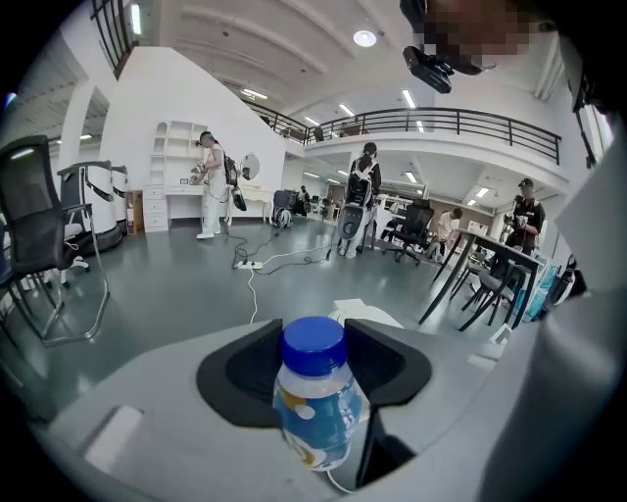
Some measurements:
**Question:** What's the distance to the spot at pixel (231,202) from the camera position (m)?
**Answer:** 2.68

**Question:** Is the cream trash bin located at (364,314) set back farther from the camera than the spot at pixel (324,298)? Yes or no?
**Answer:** no

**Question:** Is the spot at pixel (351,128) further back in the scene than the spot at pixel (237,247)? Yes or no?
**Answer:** yes

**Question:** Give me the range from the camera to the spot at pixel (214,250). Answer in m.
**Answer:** 1.54

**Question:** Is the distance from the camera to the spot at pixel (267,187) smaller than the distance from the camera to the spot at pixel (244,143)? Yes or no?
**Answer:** no

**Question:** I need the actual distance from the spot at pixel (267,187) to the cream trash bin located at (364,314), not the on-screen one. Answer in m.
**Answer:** 3.65

